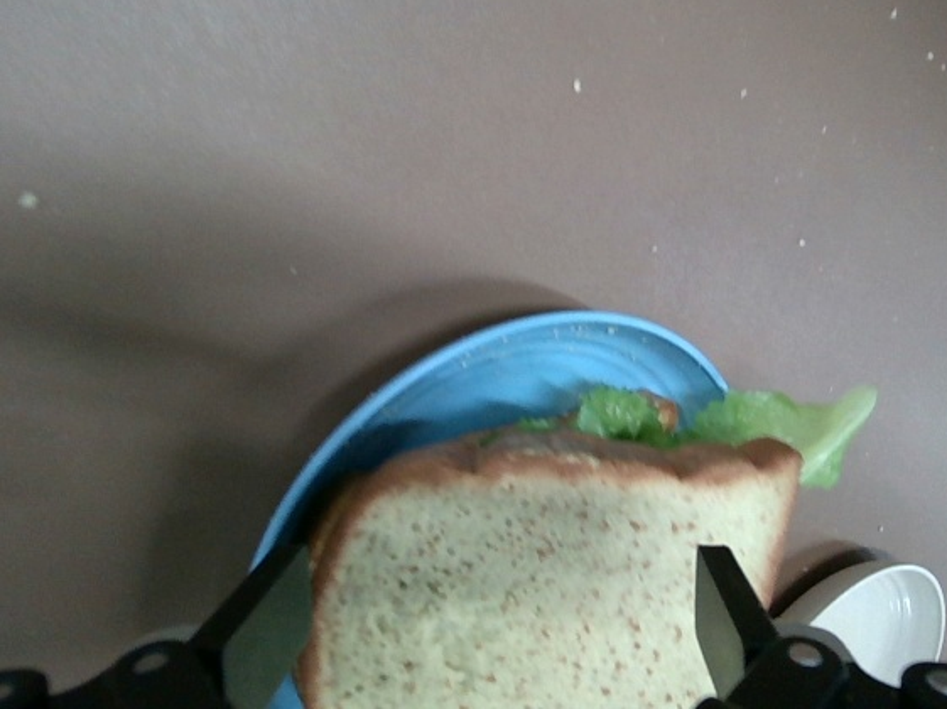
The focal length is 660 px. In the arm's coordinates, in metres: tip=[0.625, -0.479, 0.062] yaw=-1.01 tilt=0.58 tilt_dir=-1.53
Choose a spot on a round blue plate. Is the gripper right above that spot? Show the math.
Round blue plate: pixel (527, 367)
Going straight down, the gripper lands at: (463, 503)
Gap right in the picture ≈ 0.039 m
Gap up in the picture ≈ 0.019 m
Picture right, in the arm's axes = (cos(yaw), sin(yaw)) = (cos(-1.01), sin(-1.01)) = (0.532, -0.847)
Picture up, in the arm's axes = (-sin(yaw), cos(yaw)) = (0.847, 0.532)
Move = gap right × picture right + gap up × picture up = 0.039 × (0.532, -0.847) + 0.019 × (0.847, 0.532) = (0.037, -0.023) m
Target = tip + move = (0.625, -0.479) + (0.037, -0.023) = (0.662, -0.502) m
Length of the move = √(0.037² + (-0.023)²) = 0.044 m
Lined up (within 0.02 m)? 0.044 ≥ 0.02, so no
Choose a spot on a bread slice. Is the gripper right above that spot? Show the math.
Bread slice: pixel (515, 569)
Going straight down, the gripper lands at: (463, 503)
Gap right in the picture ≈ 0.011 m
Gap up in the picture ≈ -0.022 m
Picture right, in the arm's axes = (cos(yaw), sin(yaw)) = (cos(-1.01), sin(-1.01)) = (0.532, -0.847)
Picture up, in the arm's axes = (-sin(yaw), cos(yaw)) = (0.847, 0.532)
Move = gap right × picture right + gap up × picture up = 0.011 × (0.532, -0.847) + (-0.022) × (0.847, 0.532) = (-0.013, -0.021) m
Target = tip + move = (0.625, -0.479) + (-0.013, -0.021) = (0.612, -0.500) m
Length of the move = √((-0.013)² + (-0.021)²) = 0.025 m
Lined up (within 0.02 m)? 0.025 ≥ 0.02, so no
